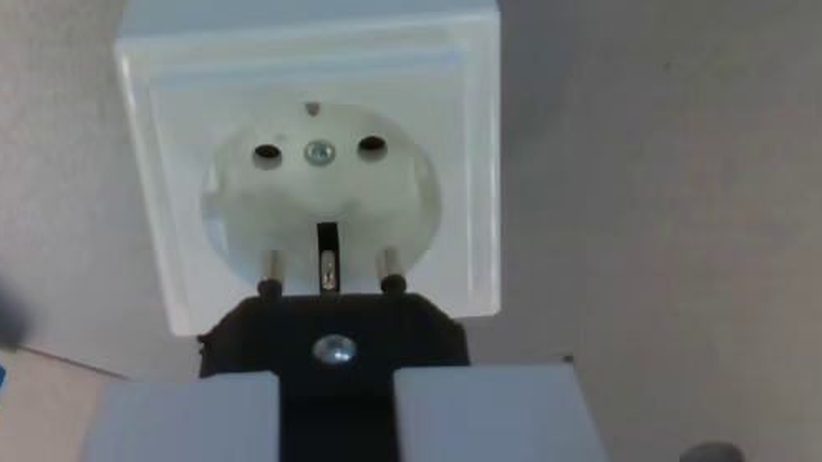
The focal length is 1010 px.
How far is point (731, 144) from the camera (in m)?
0.216
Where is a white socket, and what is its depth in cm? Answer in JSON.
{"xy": [317, 38], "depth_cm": 15.6}
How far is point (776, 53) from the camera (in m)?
0.205
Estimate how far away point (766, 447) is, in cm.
26.3
